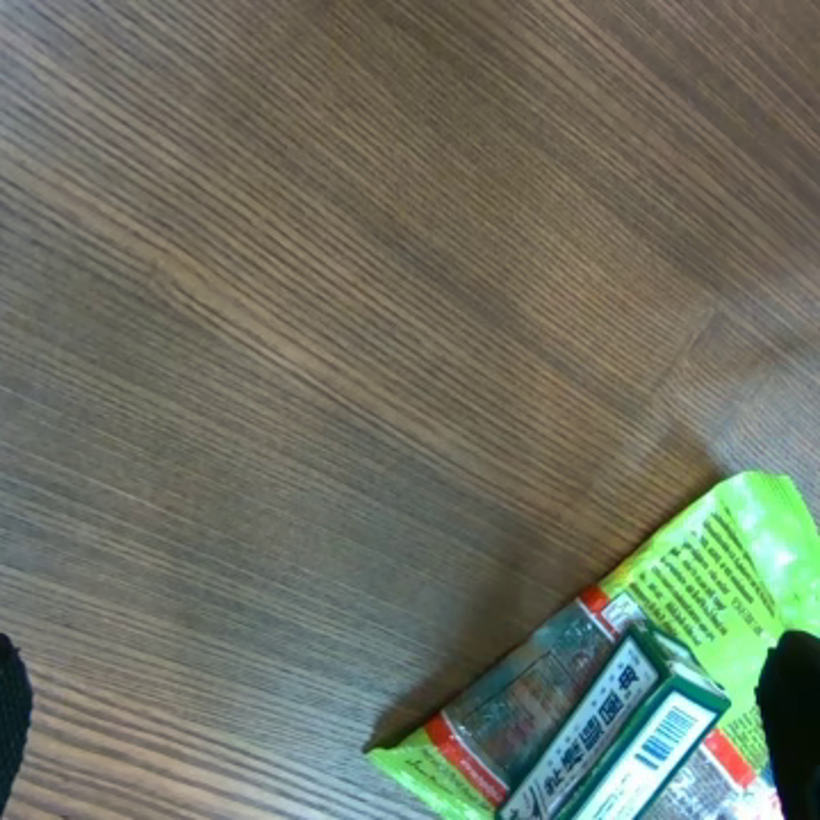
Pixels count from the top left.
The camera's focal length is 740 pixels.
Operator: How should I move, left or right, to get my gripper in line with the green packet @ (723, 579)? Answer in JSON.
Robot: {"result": "right"}
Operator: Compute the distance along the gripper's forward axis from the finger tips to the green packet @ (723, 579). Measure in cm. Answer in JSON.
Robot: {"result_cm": 14.5}
